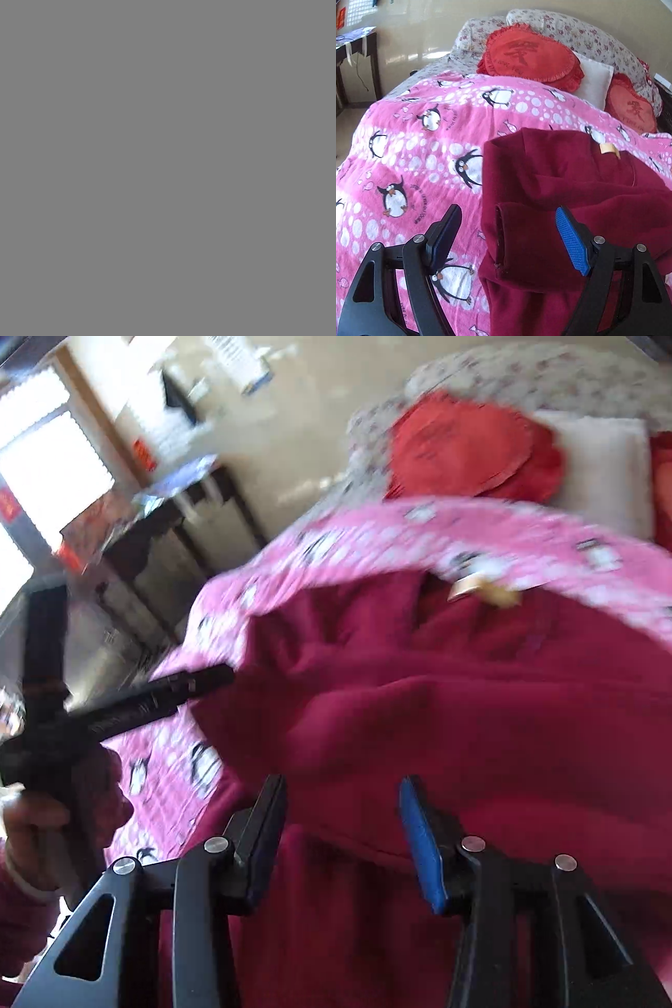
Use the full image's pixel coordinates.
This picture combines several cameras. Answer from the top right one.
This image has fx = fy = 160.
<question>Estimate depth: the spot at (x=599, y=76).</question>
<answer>54.3 cm</answer>
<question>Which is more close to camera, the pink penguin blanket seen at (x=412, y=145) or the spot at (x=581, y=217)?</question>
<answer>the spot at (x=581, y=217)</answer>
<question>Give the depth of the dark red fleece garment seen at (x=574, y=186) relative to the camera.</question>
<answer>17.8 cm</answer>
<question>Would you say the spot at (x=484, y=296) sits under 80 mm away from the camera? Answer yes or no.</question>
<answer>no</answer>
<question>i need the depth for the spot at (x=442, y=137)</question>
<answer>21.0 cm</answer>
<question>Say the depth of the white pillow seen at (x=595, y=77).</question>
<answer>53.9 cm</answer>
